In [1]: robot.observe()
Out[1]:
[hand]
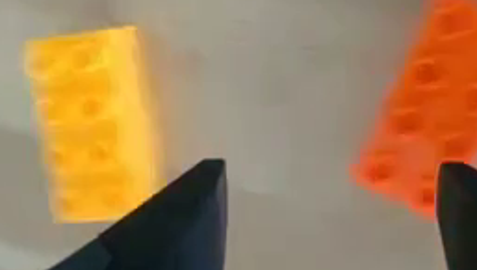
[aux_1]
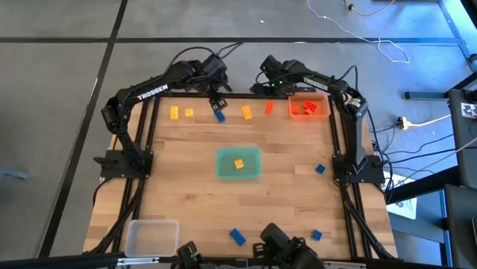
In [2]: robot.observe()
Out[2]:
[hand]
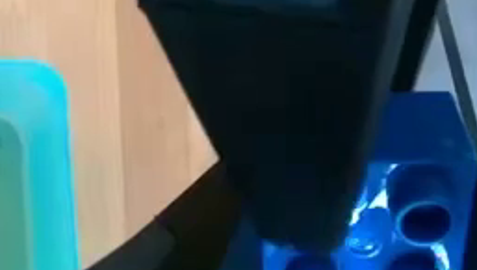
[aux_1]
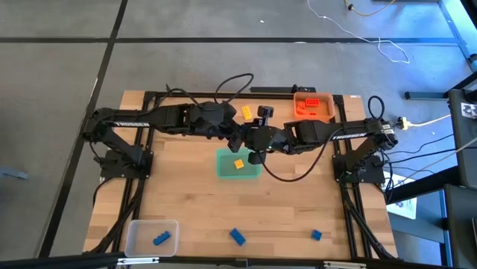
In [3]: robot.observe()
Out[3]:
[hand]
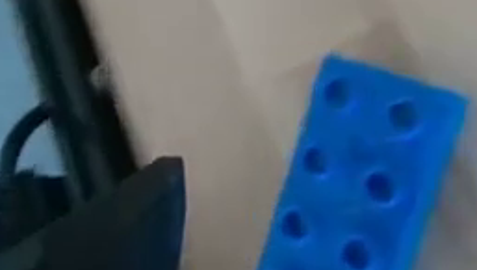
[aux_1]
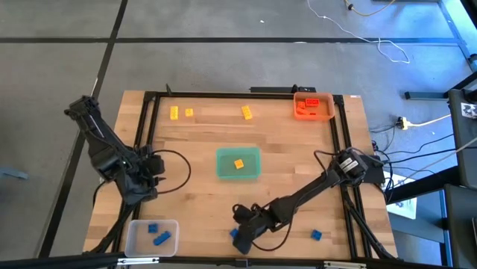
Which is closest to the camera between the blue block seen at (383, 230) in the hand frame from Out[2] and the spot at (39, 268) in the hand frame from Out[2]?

The blue block seen at (383, 230) in the hand frame from Out[2].

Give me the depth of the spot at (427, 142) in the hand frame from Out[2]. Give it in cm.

9.0 centimetres.

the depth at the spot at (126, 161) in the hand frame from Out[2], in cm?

40.6 centimetres.

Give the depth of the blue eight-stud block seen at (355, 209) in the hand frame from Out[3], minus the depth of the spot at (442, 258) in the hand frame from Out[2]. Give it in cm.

4.3 centimetres.

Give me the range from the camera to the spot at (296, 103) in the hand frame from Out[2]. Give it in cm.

6.5 centimetres.

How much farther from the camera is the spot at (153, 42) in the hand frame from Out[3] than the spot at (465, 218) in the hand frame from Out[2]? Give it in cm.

11.1 centimetres.

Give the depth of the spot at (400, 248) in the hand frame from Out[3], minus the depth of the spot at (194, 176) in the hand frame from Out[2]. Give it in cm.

-29.5 centimetres.

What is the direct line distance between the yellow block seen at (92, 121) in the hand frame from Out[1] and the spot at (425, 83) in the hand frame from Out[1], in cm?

10.9 centimetres.

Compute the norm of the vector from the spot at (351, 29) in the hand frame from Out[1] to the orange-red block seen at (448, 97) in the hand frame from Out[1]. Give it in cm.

4.0 centimetres.

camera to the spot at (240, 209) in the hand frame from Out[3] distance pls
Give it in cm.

18.2 centimetres.

